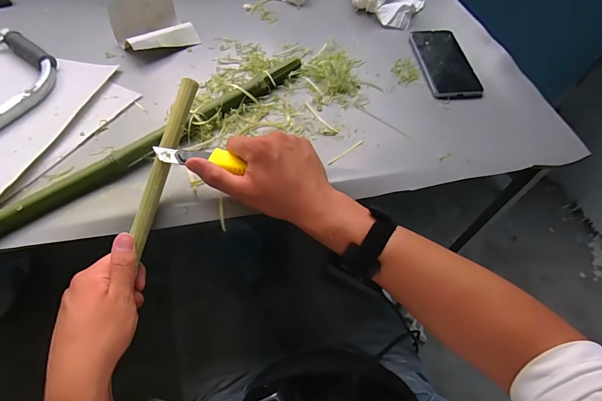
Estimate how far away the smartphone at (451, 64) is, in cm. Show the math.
Edges: (410, 33), (481, 96)
Physical size across the line of sight ≈ 14.6 cm
Apparent size = sqrt((481 - 410)^2 + (96 - 33)^2) = 95 px
Focal length ≈ 340 px
Distance = focal length * physical size / apparent size = 340 * 14.6 / 95 = 52.3 cm
